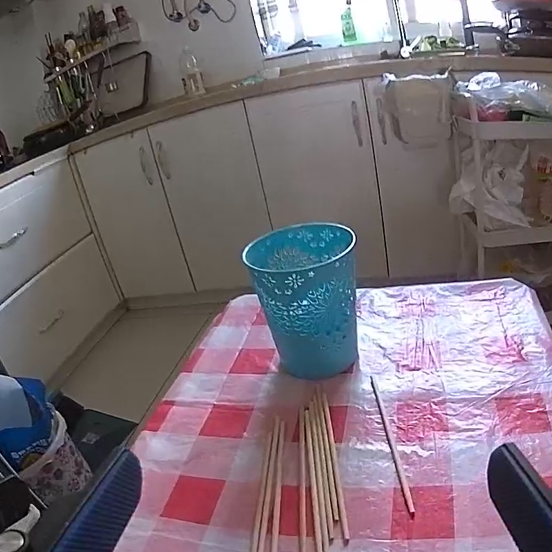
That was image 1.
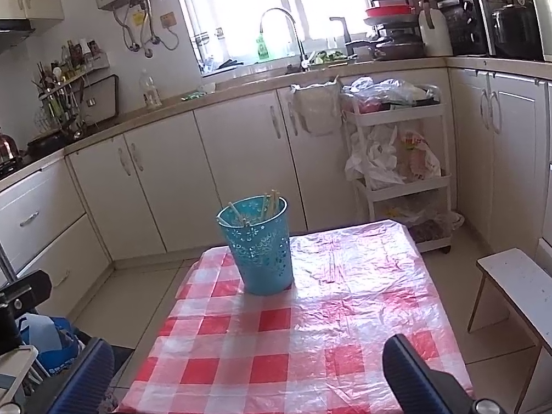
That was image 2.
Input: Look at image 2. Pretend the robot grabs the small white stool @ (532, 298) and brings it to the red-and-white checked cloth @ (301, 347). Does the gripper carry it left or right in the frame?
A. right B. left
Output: B.
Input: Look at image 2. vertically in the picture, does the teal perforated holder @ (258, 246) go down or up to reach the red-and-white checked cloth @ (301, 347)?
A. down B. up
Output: A.
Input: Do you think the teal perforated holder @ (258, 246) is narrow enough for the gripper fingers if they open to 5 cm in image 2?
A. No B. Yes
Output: A.
